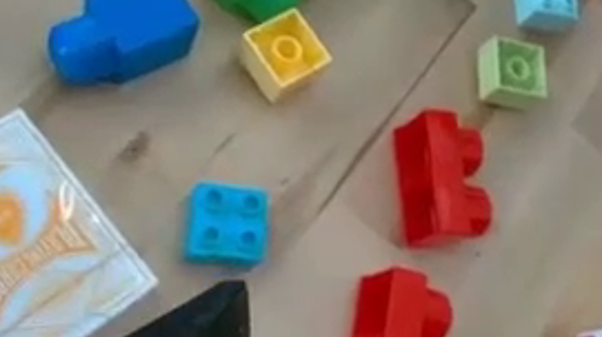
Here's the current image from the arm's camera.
the yellow block seen at (285, 54) how wide
A. 0.5 centimetres B. 1.0 centimetres C. 1.9 centimetres D. 3.7 centimetres
Answer: D.
Depth estimate for the yellow block seen at (285, 54), please.
A. 19.6 centimetres B. 35.1 centimetres
Answer: B.
